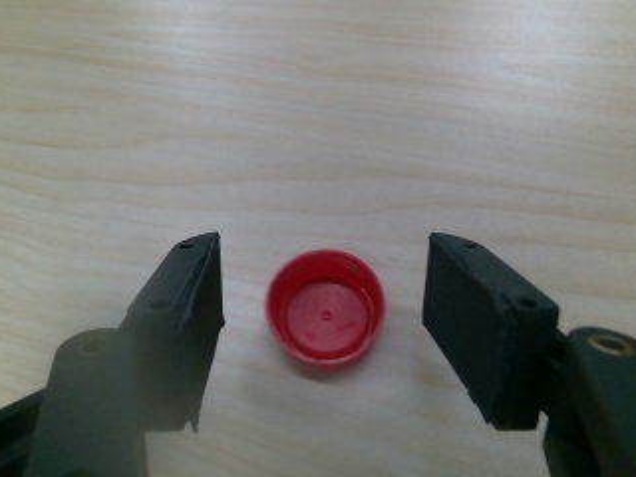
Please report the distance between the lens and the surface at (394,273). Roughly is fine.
The depth is 0.14 m.

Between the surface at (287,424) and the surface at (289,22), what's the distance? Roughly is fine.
Roughly 0.17 m.

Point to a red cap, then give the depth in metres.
(324,320), 0.13 m

